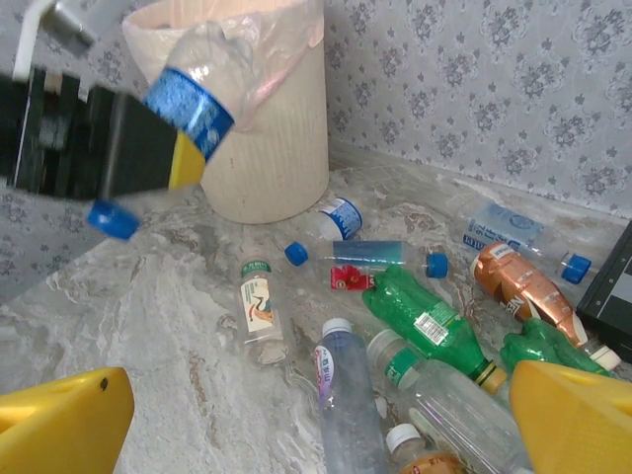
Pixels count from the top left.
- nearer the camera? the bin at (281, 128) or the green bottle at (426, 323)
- The green bottle.
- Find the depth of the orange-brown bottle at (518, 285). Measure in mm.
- 411 millimeters.
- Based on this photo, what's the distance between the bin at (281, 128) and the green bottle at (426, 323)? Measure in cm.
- 31.3 centimeters.
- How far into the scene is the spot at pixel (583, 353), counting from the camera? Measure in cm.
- 35.0 centimeters.
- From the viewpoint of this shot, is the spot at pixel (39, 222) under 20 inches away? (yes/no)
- No.
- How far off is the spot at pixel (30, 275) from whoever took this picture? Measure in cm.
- 63.0 centimeters.
